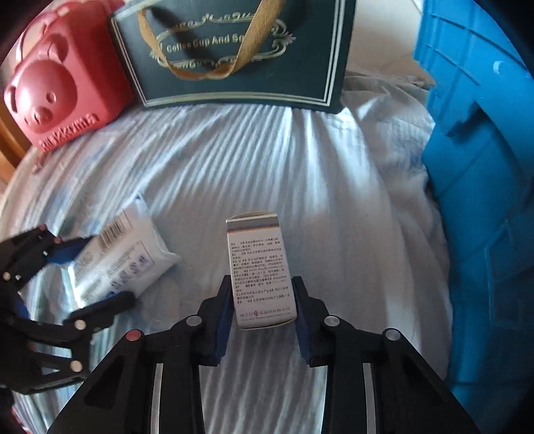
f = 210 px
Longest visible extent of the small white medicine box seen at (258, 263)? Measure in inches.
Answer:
2.4 inches.
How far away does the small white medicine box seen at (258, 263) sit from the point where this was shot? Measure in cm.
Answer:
10.3 centimetres.
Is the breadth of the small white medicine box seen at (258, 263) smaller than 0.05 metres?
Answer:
Yes.
